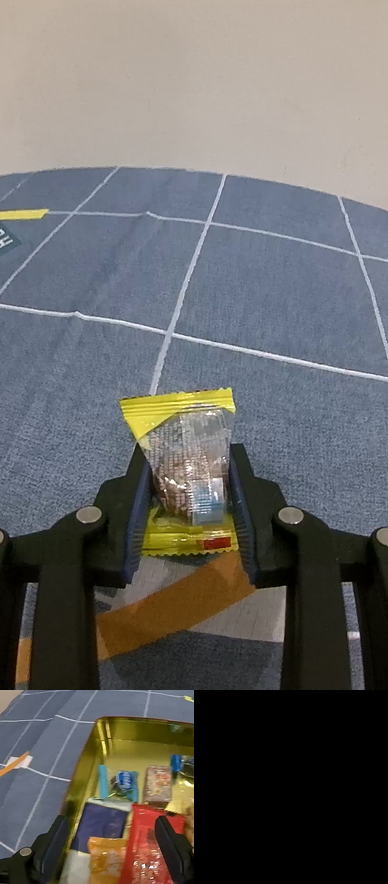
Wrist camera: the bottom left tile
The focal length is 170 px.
depth of the red packet at (144, 867)
Round it. Tell me briefly.
=> Maybe 0.13 meters.
Range to the orange packet at (104, 867)? Round it. Tell me briefly.
=> Roughly 0.14 meters.
How about the small brown box at (157, 786), does it exceed 0.07 meters across?
=> No.
Between the small brown box at (157, 786) and the orange packet at (104, 867), how far is it? Round it. Tell me briefly.
=> 0.11 meters
What is the distance between the camera and the dark blue packet at (101, 822)? Round it. Tell me briefly.
=> Maybe 0.18 meters.
